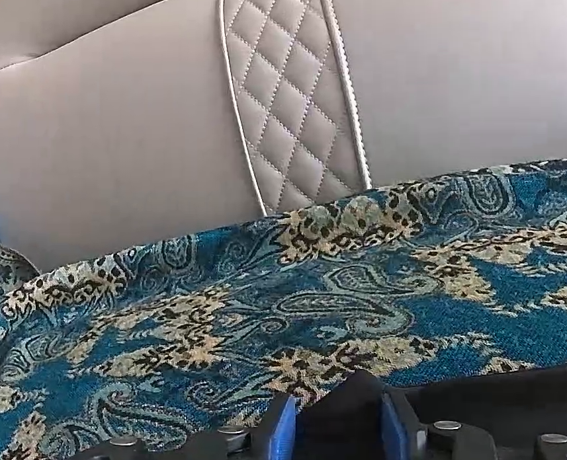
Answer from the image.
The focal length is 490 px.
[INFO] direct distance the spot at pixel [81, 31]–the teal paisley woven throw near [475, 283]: 16.7 inches
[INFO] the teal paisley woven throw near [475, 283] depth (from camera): 8.6 inches
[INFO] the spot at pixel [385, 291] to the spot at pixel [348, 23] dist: 8.5 inches
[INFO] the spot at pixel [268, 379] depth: 8.0 inches
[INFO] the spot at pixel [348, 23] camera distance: 13.6 inches
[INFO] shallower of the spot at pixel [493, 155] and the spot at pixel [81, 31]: The spot at pixel [493, 155]
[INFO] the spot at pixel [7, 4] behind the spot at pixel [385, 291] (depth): 7.6 inches
